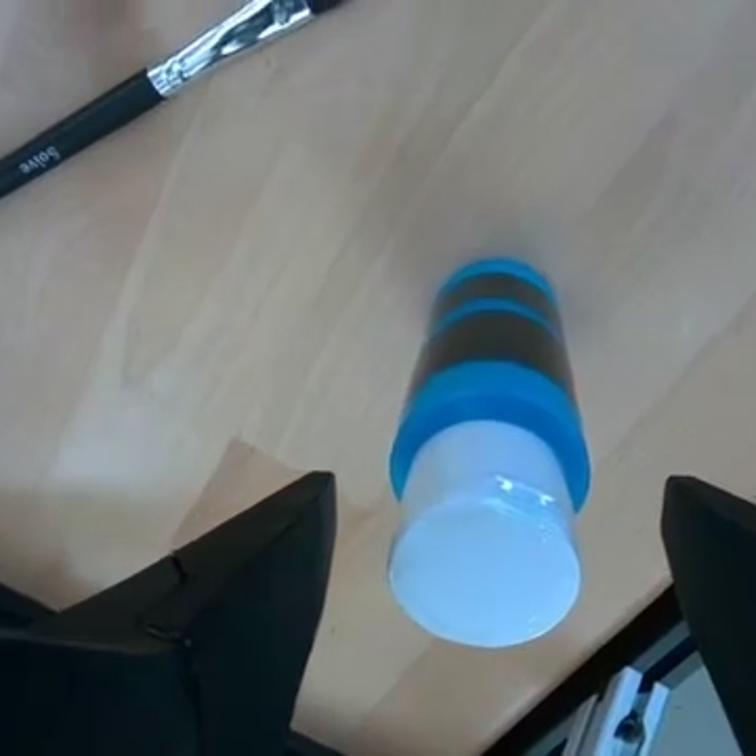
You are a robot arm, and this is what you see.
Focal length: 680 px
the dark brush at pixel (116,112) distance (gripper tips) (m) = 0.132
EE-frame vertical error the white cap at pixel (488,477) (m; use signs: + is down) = -0.012
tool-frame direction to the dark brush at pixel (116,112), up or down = up
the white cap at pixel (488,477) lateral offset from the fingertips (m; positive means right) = -0.003
